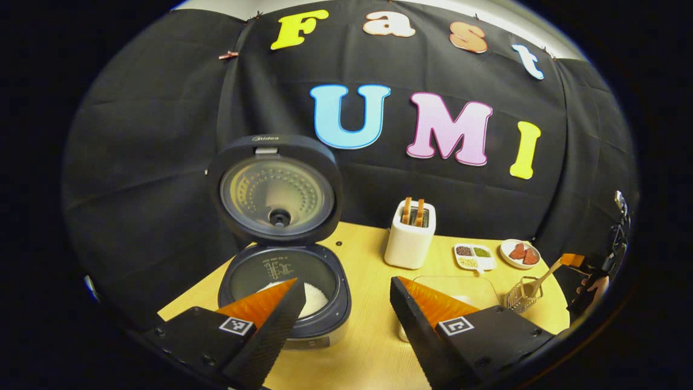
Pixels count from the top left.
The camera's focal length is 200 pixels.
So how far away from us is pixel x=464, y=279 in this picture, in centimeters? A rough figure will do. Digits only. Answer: 46
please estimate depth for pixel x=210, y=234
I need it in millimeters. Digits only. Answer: 811
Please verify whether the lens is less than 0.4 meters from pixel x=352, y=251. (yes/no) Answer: no
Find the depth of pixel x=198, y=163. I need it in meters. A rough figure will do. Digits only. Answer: 0.72
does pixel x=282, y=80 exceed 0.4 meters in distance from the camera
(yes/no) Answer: yes
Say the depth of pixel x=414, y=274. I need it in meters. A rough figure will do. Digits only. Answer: 0.52
